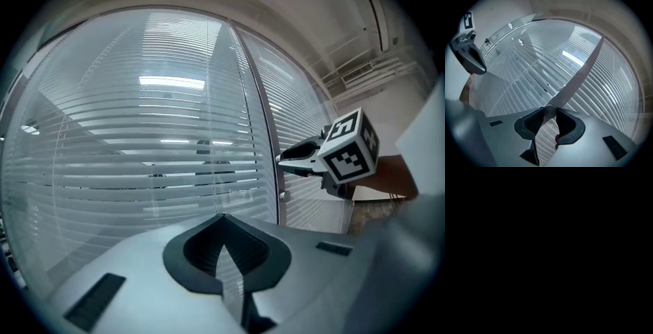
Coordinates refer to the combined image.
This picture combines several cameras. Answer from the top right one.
depth order the small round grey knob at column 550, row 112 vs point column 515, row 53 - farther: point column 515, row 53
point column 557, row 77 depth from viewpoint: 146 mm
point column 528, row 104 z distance from camera: 127 mm
point column 580, row 54 distance from lens: 169 mm
distance the small round grey knob at column 550, row 112 to point column 580, row 54: 235 mm
nearer item, point column 511, row 47 vs point column 574, row 56: point column 574, row 56
